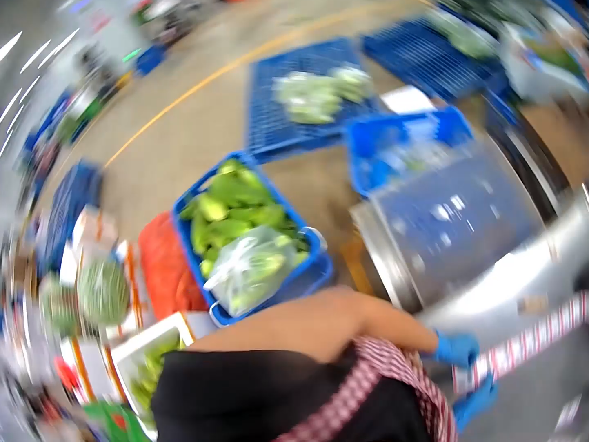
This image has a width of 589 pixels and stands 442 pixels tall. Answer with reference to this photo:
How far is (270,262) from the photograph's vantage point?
28.96 inches

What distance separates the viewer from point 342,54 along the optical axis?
5.578 feet

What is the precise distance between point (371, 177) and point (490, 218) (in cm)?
82.2

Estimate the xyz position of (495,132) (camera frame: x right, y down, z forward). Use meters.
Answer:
(1.146, -0.511, 1.031)

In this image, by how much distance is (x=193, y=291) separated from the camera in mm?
1218

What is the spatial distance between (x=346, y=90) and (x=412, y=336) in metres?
1.567

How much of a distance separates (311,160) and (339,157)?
0.186 metres

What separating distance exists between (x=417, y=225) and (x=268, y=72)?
1856 mm

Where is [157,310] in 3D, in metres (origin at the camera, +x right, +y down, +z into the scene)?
(-0.828, 0.535, 1.275)

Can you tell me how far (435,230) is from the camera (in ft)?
2.437

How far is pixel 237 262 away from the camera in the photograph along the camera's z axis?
0.715 m

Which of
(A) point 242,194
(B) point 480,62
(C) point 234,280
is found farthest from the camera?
(B) point 480,62

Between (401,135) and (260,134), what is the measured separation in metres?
0.978

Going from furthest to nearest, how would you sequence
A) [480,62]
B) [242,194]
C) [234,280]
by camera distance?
[480,62], [242,194], [234,280]

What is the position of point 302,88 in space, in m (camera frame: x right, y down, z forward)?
(0.042, -0.890, 1.526)

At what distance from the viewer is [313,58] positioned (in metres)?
1.806

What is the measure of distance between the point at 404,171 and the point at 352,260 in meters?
0.580

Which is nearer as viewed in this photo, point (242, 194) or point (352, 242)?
point (242, 194)

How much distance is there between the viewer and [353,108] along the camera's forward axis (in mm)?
1535

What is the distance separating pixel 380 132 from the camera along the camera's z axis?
140.6 cm

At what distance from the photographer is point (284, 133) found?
1616mm

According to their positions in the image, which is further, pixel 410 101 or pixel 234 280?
pixel 410 101

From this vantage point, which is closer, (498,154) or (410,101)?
(498,154)
